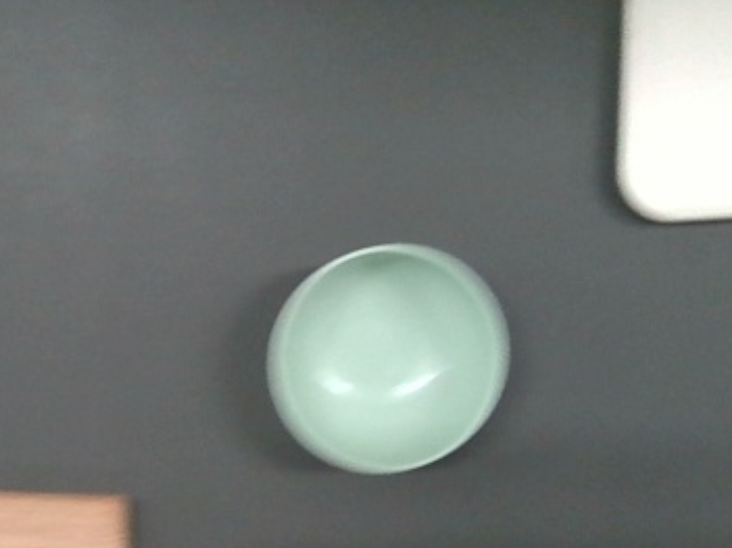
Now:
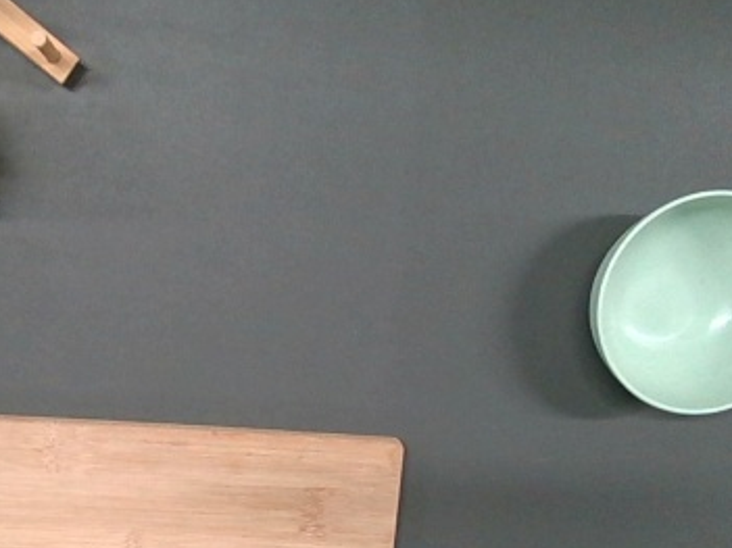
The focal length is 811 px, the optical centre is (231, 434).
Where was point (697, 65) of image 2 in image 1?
[385, 114]
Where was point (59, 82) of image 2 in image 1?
out of view
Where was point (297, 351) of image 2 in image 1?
[13, 413]
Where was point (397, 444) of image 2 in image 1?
[114, 504]
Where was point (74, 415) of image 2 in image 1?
out of view
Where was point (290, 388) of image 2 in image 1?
[11, 450]
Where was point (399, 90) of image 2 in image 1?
[86, 153]
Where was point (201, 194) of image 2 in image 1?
out of view
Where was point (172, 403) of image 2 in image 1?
out of view
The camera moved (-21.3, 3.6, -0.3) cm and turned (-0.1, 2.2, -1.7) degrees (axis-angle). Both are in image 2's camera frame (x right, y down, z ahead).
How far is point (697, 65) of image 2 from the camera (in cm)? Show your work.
Match in image 1: (385, 114)
Lens distortion: small
Corrected for the turn = (385, 114) rotated by (0.1, -2.2, 1.7) degrees = (362, 119)
Disparity in x = 362 - 697 = -335 px
Pixels from centre = 362 - 231 = 131 px
Depth = (focal length · move right - pixels from centre · move ahead) / disparity = (811 · (-21.3) - 131 · (-0.3)) / (-335) = (-17274.3 - (-39.3)) / (-335) = -17235 / (-335) = 51.4 cm
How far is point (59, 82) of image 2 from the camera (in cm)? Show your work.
Match in image 1: out of view, so can't triangulate
Depth by eye ≈ 51.0 cm
